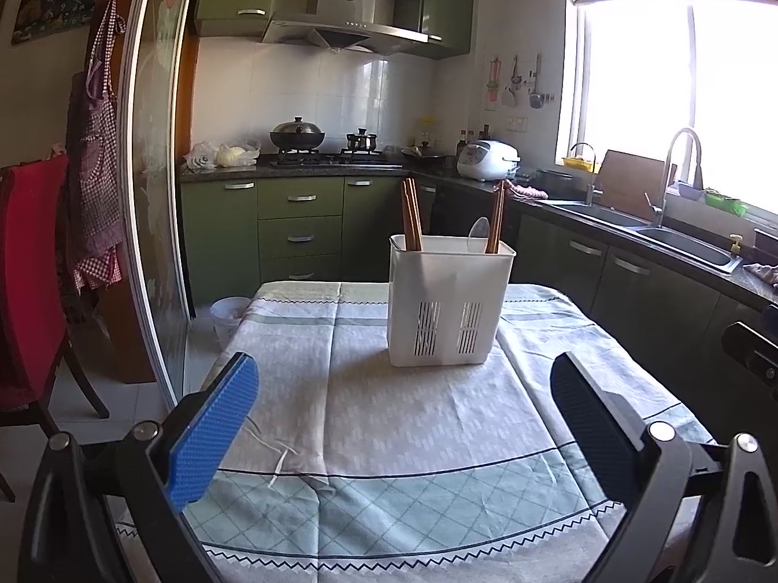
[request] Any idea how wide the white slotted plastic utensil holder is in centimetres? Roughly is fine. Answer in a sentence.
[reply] The estimated width of the white slotted plastic utensil holder is 14 centimeters.
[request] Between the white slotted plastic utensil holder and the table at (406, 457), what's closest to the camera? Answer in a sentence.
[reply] In this photo, of the white slotted plastic utensil holder and the table, the one closer to the camera is the table.
